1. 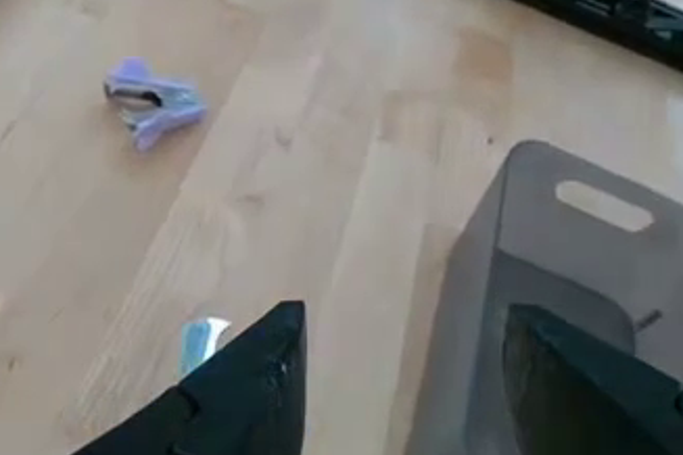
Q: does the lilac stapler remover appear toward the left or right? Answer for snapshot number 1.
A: Left
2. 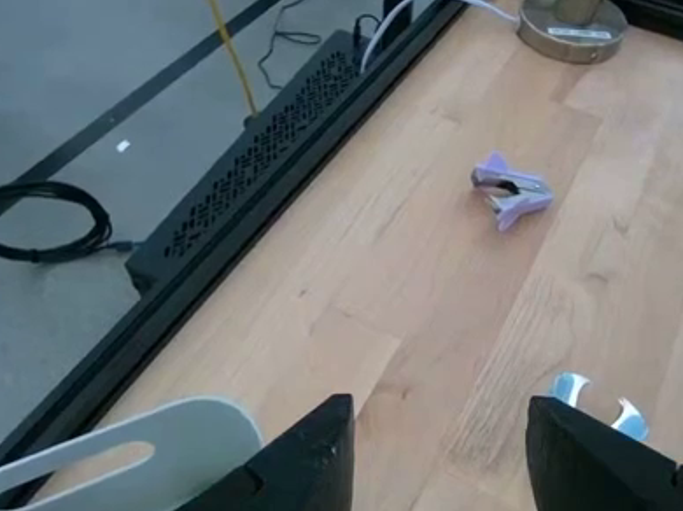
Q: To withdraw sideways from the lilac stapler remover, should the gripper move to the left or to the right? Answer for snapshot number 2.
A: Left
